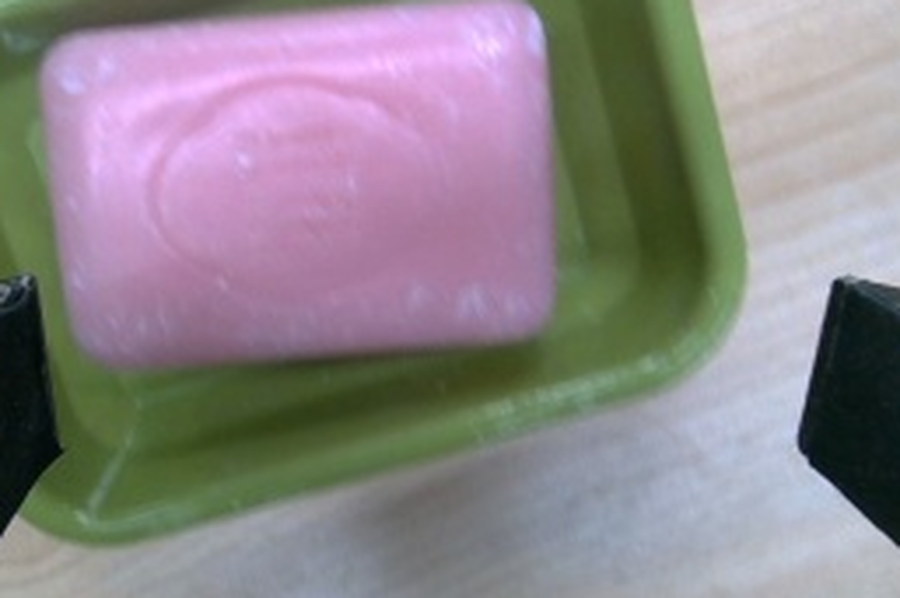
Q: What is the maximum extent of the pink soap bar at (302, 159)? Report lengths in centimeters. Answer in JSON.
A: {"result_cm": 7.1}
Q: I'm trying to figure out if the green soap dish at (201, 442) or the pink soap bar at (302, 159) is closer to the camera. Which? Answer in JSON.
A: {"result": "pink soap bar"}
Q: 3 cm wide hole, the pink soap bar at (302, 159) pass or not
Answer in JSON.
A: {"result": false}
